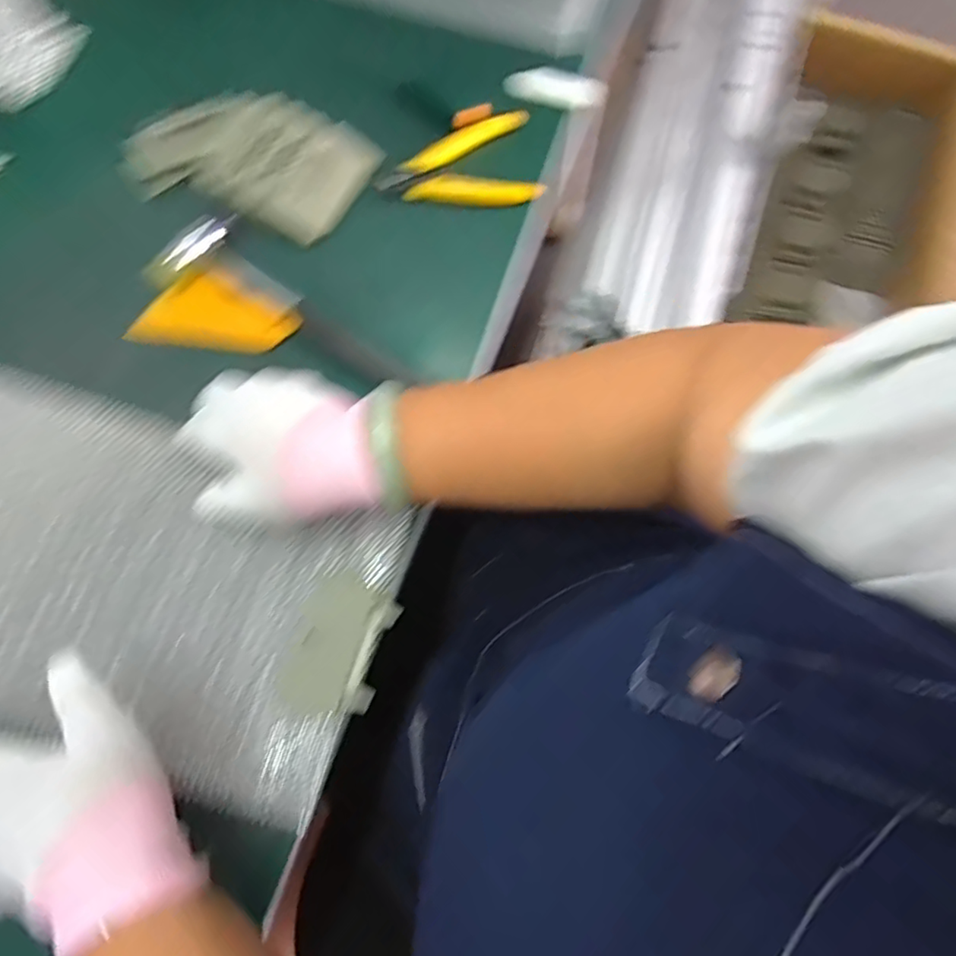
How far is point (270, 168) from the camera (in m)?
0.442
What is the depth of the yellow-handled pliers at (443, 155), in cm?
46.0
